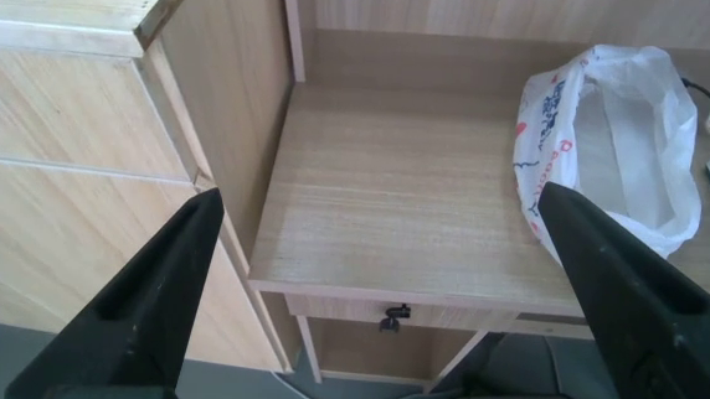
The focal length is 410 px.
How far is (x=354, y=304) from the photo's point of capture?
1.558 ft

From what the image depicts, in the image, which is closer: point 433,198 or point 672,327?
point 672,327

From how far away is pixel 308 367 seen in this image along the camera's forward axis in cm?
103.2

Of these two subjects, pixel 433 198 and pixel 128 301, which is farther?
pixel 433 198

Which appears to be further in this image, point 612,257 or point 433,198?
point 433,198

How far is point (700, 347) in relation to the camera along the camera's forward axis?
74 millimetres

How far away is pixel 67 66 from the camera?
267 mm

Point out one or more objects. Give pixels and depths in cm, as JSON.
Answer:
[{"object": "bag", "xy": [616, 134], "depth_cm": 55.7}]

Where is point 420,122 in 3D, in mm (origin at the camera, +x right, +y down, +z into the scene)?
(87, -104, 571)

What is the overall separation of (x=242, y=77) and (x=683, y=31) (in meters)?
0.673

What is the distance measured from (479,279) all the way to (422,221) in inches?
3.50

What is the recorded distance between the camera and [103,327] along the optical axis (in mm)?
76

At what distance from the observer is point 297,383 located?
1008 mm

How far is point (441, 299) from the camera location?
42.5 cm

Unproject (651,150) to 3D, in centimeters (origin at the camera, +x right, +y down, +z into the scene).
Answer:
(36.6, -6.0, 52.9)

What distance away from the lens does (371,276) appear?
1.410 ft

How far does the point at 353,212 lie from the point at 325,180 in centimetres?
5.7

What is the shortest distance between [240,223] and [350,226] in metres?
0.125
